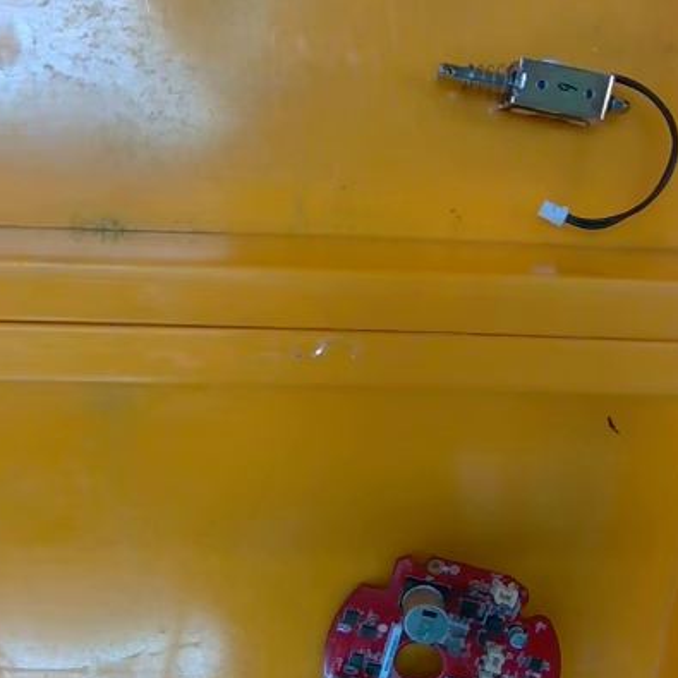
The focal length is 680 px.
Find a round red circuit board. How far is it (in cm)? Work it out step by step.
Position in the image: (469, 625)
Edge pixels: (326, 667), (553, 630)
Apparent size = sqrt((553 - 326)^2 + (667 - 630)^2) = 230 px
Real size ≈ 9.0 cm
Distance from the camera = focal length * real size / apparent size = 680 * 9.0 / 230 = 26.6 cm
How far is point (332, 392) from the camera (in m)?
0.243
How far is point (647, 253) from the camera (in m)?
0.232
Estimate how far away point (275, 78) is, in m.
0.214
